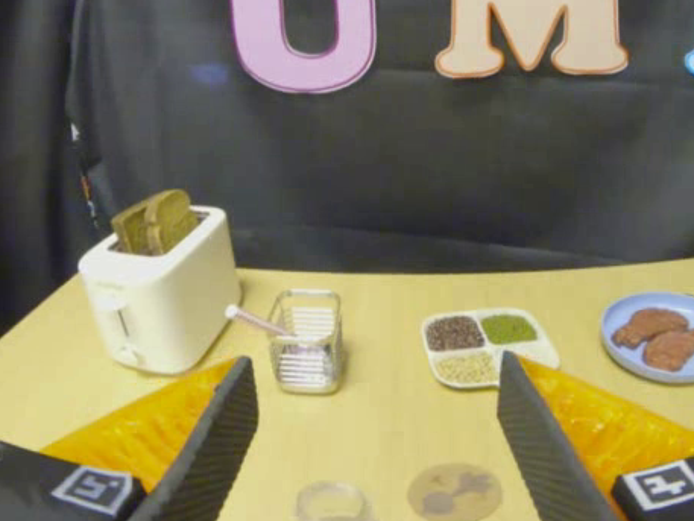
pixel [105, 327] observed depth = 517 millimeters.
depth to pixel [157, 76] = 811 millimeters.
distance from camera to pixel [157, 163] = 893 millimeters.
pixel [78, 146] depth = 860 millimeters.
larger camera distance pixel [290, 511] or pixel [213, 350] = Pixel [213, 350].
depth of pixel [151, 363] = 534 millimeters.
